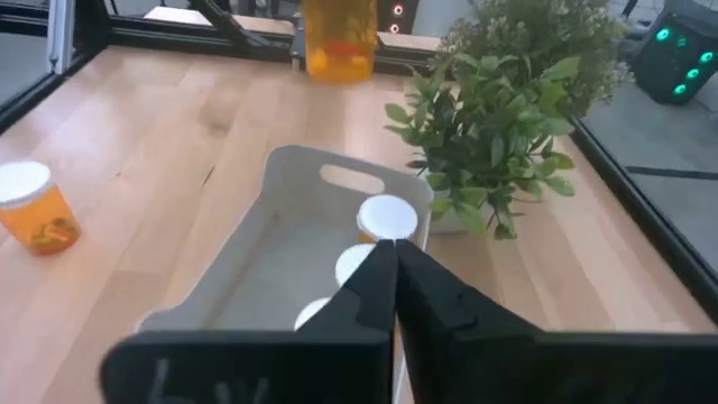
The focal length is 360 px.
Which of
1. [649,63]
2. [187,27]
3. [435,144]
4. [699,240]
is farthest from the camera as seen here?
[649,63]

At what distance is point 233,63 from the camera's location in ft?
1.982

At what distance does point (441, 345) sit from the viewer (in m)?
0.062

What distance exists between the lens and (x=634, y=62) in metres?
3.320

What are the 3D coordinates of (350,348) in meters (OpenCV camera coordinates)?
(-0.001, 0.014, 0.035)

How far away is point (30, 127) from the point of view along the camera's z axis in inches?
16.57

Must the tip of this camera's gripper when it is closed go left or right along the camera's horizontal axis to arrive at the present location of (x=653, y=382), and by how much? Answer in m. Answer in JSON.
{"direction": "right", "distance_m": 0.018}

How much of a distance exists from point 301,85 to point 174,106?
0.617 ft

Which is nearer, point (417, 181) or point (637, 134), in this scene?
point (417, 181)

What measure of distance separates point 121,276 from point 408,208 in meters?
0.241

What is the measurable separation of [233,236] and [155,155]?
198 mm

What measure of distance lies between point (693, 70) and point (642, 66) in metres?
0.402

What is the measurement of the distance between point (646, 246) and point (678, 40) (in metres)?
3.685

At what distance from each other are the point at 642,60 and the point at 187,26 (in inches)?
156.64

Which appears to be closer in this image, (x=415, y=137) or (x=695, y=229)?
(x=415, y=137)

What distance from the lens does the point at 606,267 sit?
37.1 centimetres

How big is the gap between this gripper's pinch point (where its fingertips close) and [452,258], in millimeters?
262

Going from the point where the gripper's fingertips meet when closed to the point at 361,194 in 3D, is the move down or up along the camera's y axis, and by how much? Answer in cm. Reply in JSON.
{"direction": "up", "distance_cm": 2.6}

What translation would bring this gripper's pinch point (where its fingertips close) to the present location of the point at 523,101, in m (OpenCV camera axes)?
(0.109, -0.092, 0.156)

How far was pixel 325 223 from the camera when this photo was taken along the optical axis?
0.357 m

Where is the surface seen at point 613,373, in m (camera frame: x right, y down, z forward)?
(0.025, 0.016, 0.035)

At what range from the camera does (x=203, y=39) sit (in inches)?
23.91

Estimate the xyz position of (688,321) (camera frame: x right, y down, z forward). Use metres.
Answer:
(0.304, 0.109, 0.334)

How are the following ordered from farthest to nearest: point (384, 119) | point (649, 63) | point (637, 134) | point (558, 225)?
point (649, 63) > point (637, 134) > point (384, 119) > point (558, 225)

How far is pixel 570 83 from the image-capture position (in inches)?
13.78

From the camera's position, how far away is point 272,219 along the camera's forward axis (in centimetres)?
34.7
